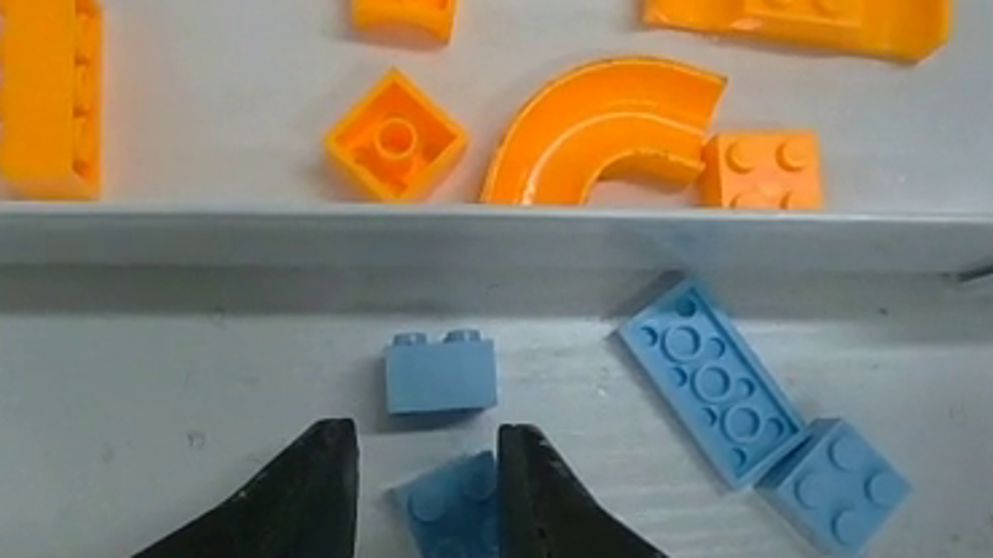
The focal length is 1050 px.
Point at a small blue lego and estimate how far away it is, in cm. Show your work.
Position in the image: (835, 489)
Opposite edges: (796, 448), (877, 530)
Size in pixels = sqrt((877 - 796)**2 + (530 - 448)**2) = 115 px
True size ~ 1.7 cm
Distance from the camera = focal length * true size / size in pixels = 1050 * 1.7 / 115 = 15.5 cm
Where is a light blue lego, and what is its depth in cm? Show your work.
Position in the image: (709, 376)
Opposite edges: (655, 303), (771, 461)
Size in pixels = sqrt((771 - 655)**2 + (461 - 303)**2) = 196 px
True size ~ 3.1 cm
Distance from the camera = focal length * true size / size in pixels = 1050 * 3.1 / 196 = 16.6 cm
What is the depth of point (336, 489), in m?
0.130
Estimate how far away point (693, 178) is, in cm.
16.4
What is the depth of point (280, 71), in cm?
16.6
